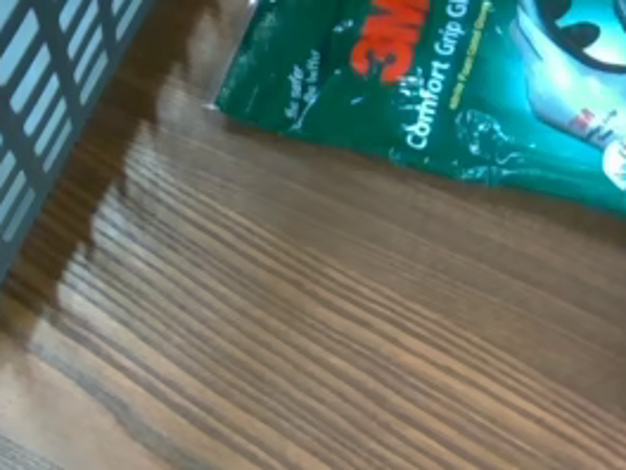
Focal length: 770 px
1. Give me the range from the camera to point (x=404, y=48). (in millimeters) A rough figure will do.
406
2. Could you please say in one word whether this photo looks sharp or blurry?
Blurry
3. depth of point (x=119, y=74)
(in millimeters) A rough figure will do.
412
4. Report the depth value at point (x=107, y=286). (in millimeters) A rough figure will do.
379
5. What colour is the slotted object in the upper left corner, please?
Dark grey
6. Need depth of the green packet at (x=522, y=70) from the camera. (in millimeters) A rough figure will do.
400
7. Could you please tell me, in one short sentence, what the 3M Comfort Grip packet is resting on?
The packet is resting on a wood-grain surface.
